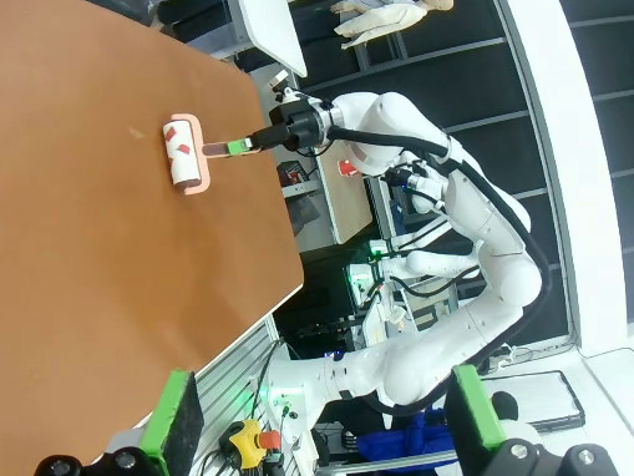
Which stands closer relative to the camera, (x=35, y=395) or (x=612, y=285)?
(x=35, y=395)

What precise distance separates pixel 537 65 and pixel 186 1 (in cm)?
267.2

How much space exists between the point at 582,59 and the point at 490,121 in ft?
3.317

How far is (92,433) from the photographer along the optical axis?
39.1cm

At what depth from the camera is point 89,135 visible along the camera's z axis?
51.0 centimetres

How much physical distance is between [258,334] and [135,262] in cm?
56.4

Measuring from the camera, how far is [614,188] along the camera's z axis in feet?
10.764

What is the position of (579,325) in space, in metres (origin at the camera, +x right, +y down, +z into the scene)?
(2.370, 0.774, 3.544)

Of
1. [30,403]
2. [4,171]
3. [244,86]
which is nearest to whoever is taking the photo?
[30,403]

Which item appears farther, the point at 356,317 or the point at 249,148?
the point at 356,317

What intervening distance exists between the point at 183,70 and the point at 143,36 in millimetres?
133

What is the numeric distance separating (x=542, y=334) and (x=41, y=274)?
4.207m

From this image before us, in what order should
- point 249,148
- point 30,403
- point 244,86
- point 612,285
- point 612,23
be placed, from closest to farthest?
1. point 30,403
2. point 249,148
3. point 244,86
4. point 612,23
5. point 612,285

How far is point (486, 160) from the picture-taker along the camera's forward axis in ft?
11.537

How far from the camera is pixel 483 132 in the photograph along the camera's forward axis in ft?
11.372

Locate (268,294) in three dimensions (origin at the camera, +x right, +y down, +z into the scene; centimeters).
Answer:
(-10.2, 11.9, 94.1)

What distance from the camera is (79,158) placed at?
48.5 centimetres

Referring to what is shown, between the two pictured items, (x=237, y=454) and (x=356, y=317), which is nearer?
(x=237, y=454)

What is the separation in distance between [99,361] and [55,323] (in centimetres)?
7.2

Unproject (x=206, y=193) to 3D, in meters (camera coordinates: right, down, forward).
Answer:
(-0.197, -0.079, 0.784)

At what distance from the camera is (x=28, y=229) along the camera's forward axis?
15.11 inches

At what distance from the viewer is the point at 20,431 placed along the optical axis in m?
0.307

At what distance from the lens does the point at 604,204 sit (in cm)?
328.7
